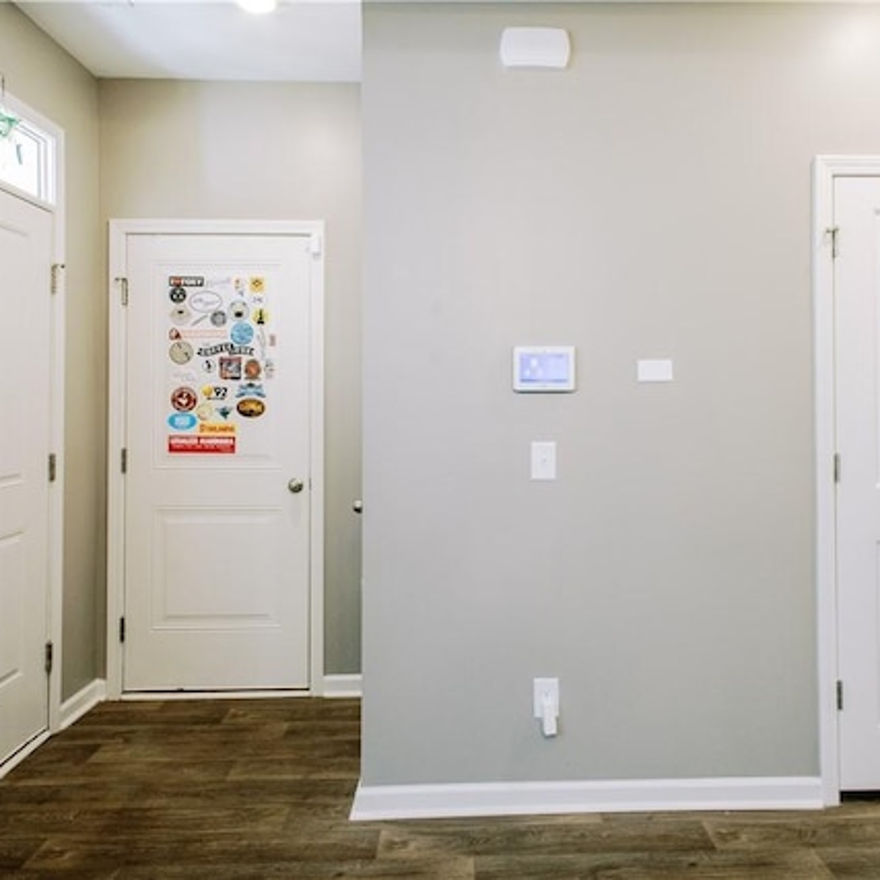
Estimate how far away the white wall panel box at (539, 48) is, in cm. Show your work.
Opposite edges: (499, 46), (571, 49)
Physical span: about 23.3 cm
Span in pixels = sqrt((571 - 499)^2 + (49 - 46)^2) = 72 px
Focal length: about 680 px
Depth = focal length * physical span / span in pixels = 680 * 23.3 / 72 = 220.1 cm
